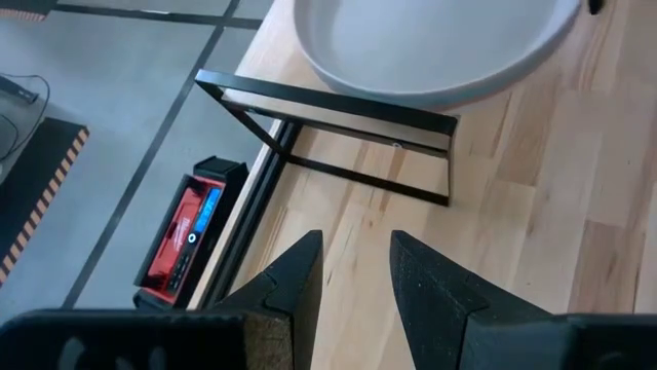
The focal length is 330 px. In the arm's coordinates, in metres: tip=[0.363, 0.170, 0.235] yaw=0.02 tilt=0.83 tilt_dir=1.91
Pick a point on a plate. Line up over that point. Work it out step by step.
Plate: pixel (414, 52)
Spot straight below the gripper: (424, 307)
Error right in the image ≈ 0.024 m (measured in the arm's xy plane; from this camera angle, the point appears left of the landing spot)
Error up in the image ≈ 0.157 m
Image right, in the arm's axes = (cos(yaw), sin(yaw)) = (cos(0.02), sin(0.02)) = (1.000, 0.020)
Image up, in the arm's axes = (-sin(yaw), cos(yaw)) = (-0.020, 1.000)
Move = error right × image right + error up × image up = 0.024 × (1.000, 0.020) + 0.157 × (-0.020, 1.000) = (0.021, 0.157) m
Target = tip + move = (0.363, 0.170) + (0.021, 0.157) = (0.384, 0.327) m
Length of the move = √(0.021² + 0.157²) = 0.158 m
Already lined up (within 0.02 m)? 0.158 ≥ 0.02, so no
